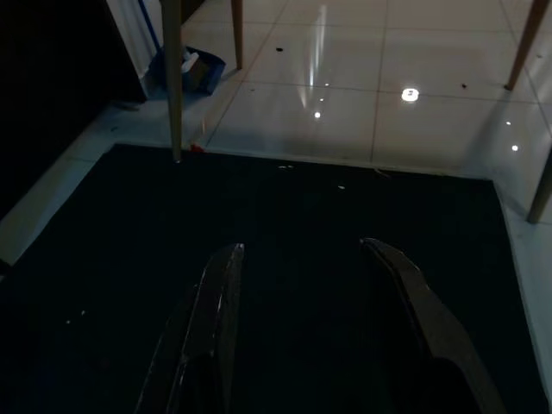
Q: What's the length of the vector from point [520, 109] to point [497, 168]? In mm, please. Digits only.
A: 333
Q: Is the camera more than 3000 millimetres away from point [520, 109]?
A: no
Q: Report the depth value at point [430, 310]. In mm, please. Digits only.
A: 74
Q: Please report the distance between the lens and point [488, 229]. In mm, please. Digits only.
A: 922
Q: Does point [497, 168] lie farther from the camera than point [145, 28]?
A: no
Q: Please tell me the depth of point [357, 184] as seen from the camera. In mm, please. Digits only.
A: 1054
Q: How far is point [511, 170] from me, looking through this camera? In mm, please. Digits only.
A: 1048
